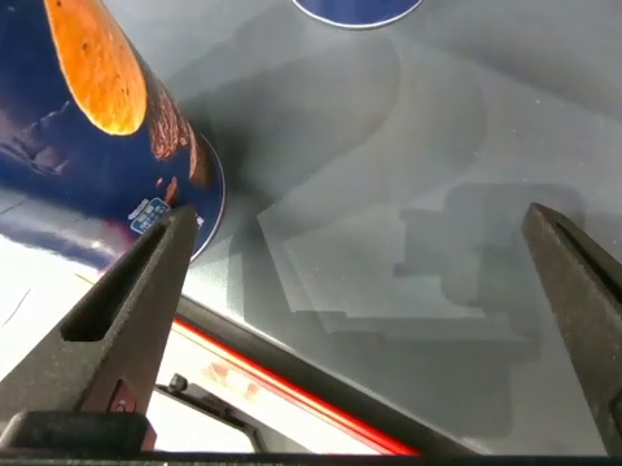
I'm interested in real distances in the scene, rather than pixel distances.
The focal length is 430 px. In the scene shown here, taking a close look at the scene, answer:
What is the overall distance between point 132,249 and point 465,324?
107mm

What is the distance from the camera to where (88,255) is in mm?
116

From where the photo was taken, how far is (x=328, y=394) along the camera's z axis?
0.144m

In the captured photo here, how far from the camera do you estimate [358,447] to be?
14.1 cm

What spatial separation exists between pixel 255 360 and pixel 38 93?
102 mm

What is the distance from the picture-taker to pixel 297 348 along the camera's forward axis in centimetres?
14.6

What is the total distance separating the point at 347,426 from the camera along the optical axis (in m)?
0.138

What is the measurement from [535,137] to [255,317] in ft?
0.413

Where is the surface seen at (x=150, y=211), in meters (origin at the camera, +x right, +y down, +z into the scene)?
(-0.043, -0.006, 0.119)

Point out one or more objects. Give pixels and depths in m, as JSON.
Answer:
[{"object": "blue can", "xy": [55, 117], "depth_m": 0.084}]

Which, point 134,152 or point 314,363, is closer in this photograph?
point 134,152

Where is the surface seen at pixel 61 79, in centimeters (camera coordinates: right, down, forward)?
(-4.6, -2.9, 8.2)

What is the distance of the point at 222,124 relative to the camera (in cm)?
17.2

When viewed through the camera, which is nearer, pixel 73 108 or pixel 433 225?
pixel 73 108

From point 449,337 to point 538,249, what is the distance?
45mm

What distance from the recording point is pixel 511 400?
0.448 feet

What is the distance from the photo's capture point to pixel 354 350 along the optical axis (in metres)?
0.144

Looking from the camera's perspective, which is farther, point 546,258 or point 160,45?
point 160,45
